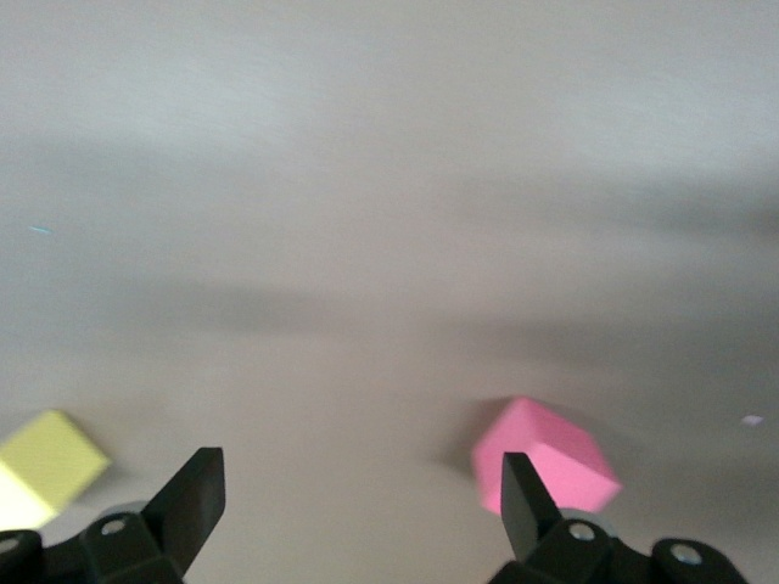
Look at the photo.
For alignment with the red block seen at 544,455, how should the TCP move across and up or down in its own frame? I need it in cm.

10.4 cm to the right / 4.7 cm down

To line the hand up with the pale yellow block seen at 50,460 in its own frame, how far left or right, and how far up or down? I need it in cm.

24.5 cm to the left / 7.5 cm down

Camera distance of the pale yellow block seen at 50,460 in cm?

~34.8 cm

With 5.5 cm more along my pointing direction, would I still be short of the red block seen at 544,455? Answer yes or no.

yes

